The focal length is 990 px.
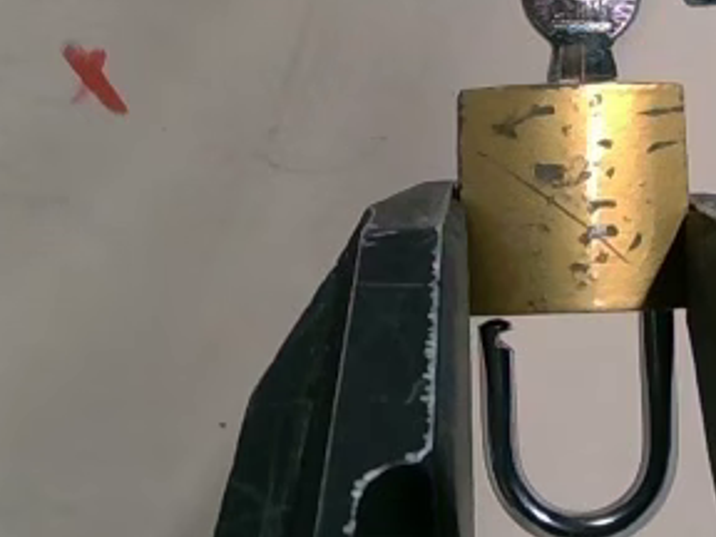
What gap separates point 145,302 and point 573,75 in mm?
99

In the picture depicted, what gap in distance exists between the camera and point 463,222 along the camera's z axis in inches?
4.00

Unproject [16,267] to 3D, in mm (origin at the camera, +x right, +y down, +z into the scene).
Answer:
(-55, -1, 171)

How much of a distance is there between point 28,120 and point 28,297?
3.1 cm

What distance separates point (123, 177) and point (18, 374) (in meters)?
0.038

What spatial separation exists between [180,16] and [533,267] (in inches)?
4.73

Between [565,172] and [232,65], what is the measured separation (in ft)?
0.378

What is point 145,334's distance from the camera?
7.00 inches

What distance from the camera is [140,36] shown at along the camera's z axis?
192 millimetres

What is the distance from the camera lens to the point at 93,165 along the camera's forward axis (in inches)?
7.14

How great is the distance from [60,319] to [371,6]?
9.7 centimetres

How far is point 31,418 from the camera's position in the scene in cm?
16.6

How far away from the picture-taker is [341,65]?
0.213 metres

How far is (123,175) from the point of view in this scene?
183mm

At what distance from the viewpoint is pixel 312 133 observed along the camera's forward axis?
0.205m

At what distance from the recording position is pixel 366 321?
0.076 meters

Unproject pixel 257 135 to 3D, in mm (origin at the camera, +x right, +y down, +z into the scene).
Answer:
(-19, -26, 198)

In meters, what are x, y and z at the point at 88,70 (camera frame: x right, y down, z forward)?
(-0.048, -0.036, 0.185)
